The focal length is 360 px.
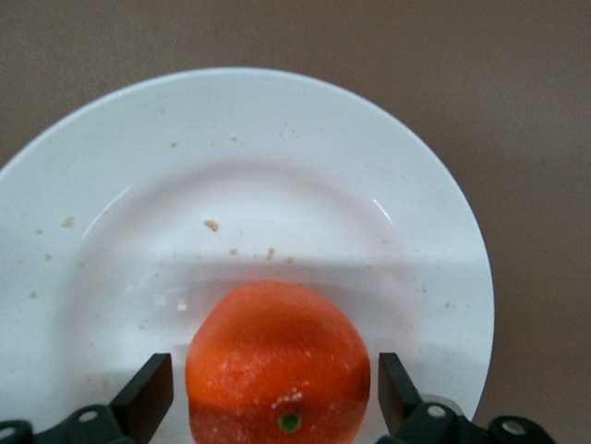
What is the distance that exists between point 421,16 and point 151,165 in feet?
0.488

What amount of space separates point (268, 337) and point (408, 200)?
0.278 feet

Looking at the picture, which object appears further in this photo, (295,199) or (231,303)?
(295,199)

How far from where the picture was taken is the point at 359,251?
175 mm

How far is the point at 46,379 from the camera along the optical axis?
0.145 meters

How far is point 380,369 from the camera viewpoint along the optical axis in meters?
0.142

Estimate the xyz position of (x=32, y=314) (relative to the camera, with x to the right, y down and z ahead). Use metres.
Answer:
(-0.105, 0.035, 0.140)

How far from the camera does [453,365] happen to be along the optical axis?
172 millimetres

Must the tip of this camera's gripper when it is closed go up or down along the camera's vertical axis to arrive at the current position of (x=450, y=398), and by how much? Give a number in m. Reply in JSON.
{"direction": "down", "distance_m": 0.022}

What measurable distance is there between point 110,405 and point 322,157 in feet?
0.389

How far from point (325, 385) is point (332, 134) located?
96 mm

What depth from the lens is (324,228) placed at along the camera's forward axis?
0.172 meters

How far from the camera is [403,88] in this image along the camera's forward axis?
0.589ft

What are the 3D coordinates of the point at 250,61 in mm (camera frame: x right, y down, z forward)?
(-22, -75, 163)

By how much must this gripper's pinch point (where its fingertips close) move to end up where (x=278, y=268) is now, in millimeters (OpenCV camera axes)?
(1, -42, 10)

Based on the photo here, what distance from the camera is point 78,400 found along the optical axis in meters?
0.157

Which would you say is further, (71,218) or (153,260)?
(153,260)

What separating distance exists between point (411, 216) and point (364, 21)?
0.097m

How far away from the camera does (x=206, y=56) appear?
0.520 feet

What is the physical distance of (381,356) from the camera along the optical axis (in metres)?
0.145

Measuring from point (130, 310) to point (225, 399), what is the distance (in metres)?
0.070

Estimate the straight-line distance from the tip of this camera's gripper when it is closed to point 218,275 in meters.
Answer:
0.048

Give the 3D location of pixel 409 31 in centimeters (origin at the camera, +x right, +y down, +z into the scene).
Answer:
(5.5, -9.7, 17.7)

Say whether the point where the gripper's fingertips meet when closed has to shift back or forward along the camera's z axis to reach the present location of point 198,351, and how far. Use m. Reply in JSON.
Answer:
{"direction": "back", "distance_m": 0.033}
